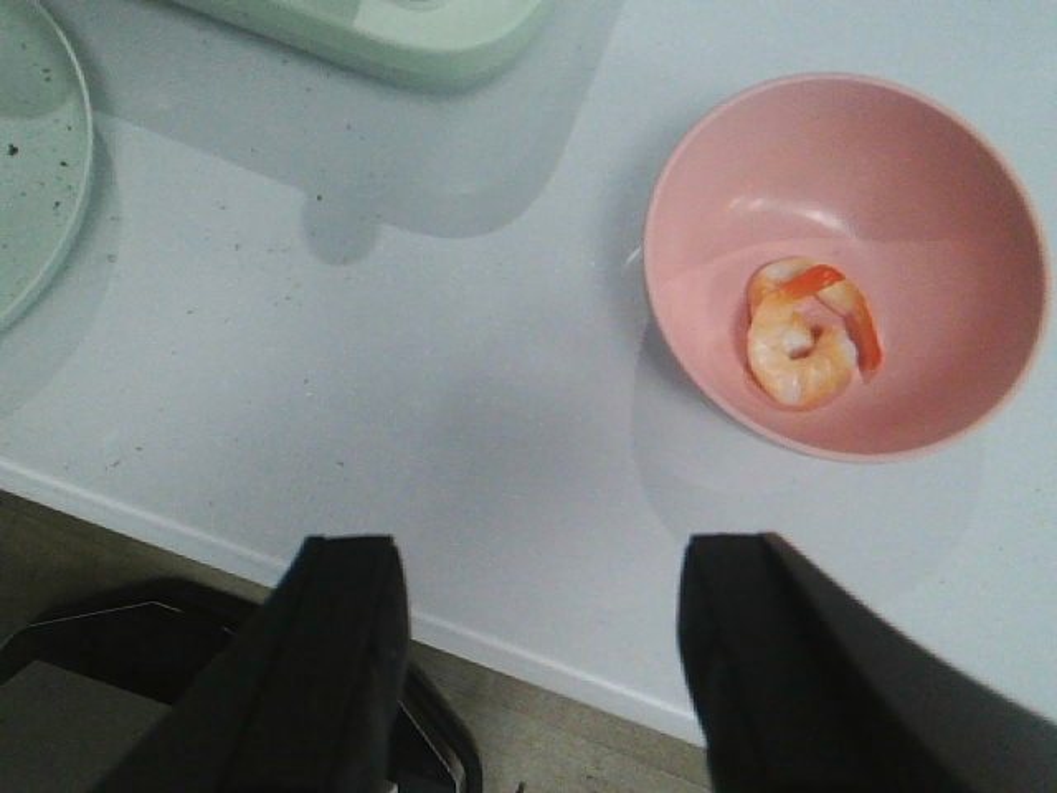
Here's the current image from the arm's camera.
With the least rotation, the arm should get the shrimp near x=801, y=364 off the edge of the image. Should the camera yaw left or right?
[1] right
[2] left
2
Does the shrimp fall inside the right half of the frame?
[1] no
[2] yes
2
